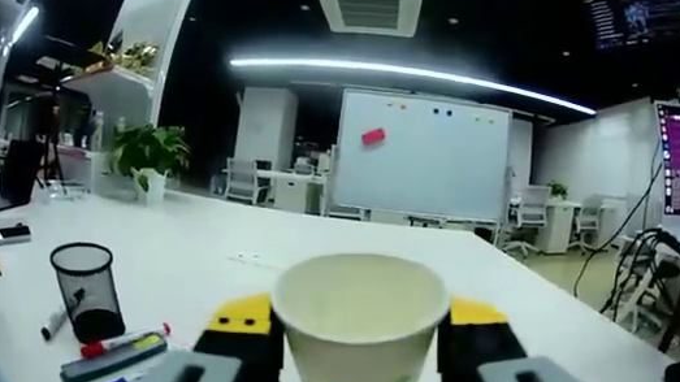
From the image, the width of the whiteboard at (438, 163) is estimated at 57.7 centimetres.
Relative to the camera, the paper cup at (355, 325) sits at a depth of 11.3 centimetres.
